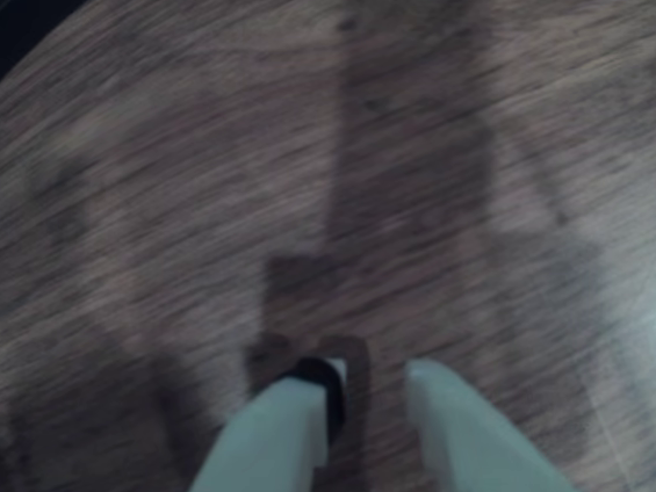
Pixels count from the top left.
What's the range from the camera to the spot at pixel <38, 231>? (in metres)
From the viewpoint of this photo, the spot at pixel <38, 231> is 0.180 metres away.
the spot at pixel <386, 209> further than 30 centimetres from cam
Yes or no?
no
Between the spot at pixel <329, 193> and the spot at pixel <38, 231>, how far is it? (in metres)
The vector from the spot at pixel <38, 231> to the spot at pixel <329, 193> has a length of 0.114 metres.
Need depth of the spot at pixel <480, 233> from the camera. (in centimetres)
The camera is separated from the spot at pixel <480, 233> by 15.4 centimetres.
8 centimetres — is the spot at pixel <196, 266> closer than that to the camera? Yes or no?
no
